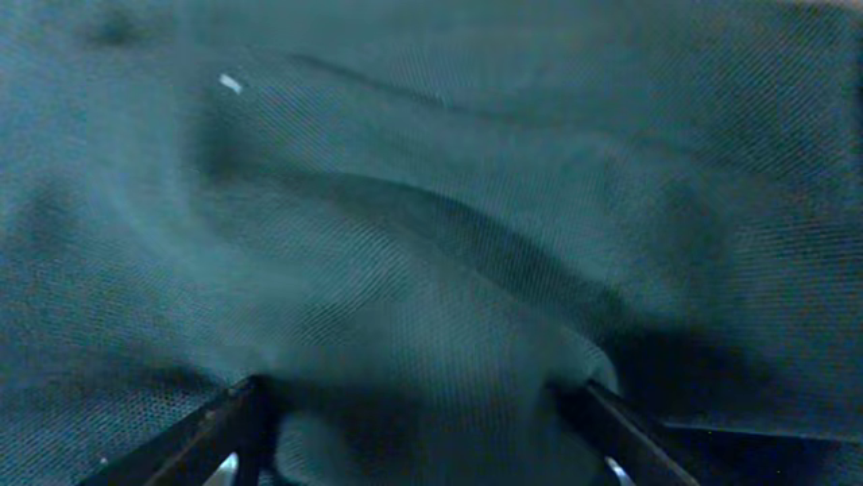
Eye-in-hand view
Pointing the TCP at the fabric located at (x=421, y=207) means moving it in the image up.
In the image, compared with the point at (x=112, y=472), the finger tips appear higher.
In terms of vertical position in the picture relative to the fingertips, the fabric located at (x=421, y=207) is further up.
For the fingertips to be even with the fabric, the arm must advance 2.3 centimeters.
